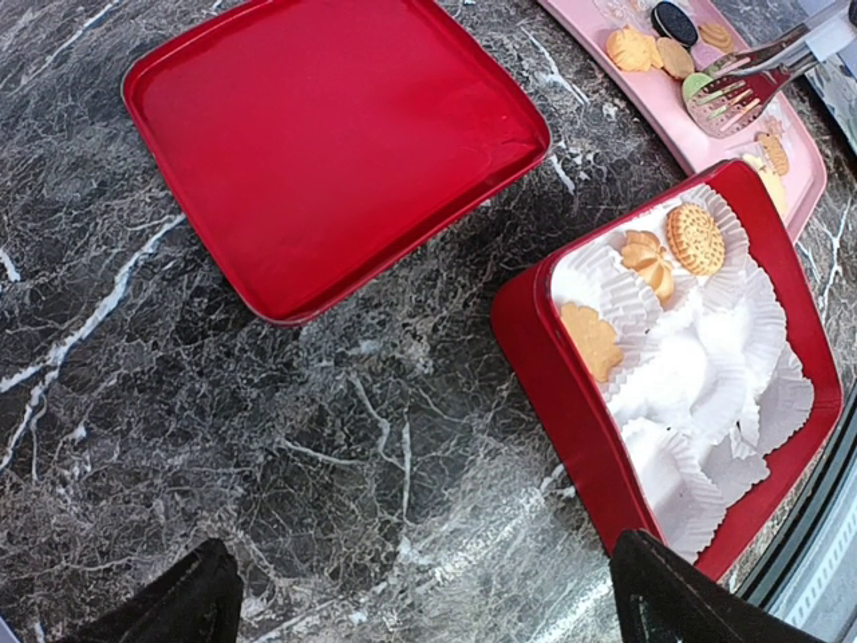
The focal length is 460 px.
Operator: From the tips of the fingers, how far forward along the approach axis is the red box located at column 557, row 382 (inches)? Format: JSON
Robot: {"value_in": 3.9}
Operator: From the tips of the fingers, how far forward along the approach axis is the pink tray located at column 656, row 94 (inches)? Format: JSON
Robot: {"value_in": 10.2}
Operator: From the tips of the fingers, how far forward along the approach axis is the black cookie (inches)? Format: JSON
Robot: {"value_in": 11.8}
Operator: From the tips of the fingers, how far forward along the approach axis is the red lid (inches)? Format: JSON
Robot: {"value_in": 7.1}
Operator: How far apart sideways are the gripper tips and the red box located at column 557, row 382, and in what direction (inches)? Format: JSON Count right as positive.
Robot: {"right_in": 2.2}
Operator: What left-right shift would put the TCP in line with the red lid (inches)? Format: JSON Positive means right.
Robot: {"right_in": -2.0}
